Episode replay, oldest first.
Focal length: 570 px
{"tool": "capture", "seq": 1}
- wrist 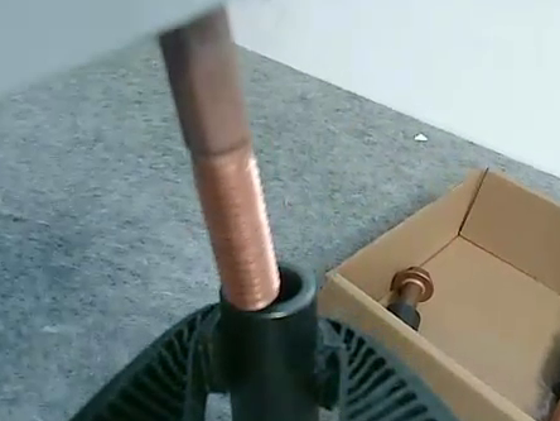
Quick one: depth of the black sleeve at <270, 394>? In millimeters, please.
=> approx. 111 millimetres
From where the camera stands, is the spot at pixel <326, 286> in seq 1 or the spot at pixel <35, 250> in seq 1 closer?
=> the spot at pixel <326, 286> in seq 1
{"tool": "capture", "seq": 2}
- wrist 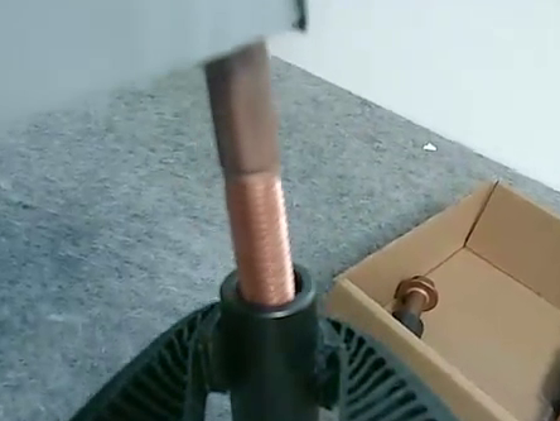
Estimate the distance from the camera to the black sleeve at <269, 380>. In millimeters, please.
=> approx. 109 millimetres
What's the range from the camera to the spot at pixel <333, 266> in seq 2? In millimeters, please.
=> approx. 322 millimetres
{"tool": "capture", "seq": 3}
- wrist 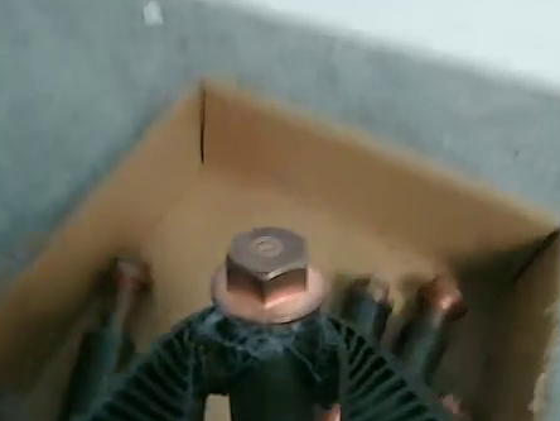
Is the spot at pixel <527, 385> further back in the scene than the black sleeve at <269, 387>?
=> yes
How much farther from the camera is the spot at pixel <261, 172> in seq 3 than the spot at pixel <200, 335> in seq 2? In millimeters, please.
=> 146 millimetres
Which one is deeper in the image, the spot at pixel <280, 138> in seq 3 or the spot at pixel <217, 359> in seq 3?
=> the spot at pixel <280, 138> in seq 3
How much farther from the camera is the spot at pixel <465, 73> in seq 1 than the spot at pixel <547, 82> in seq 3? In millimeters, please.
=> 103 millimetres
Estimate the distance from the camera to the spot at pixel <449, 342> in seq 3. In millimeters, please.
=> approx. 231 millimetres
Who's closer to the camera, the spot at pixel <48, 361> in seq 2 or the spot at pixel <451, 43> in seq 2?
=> the spot at pixel <48, 361> in seq 2
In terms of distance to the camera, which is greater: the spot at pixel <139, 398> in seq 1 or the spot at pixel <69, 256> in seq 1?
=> the spot at pixel <69, 256> in seq 1
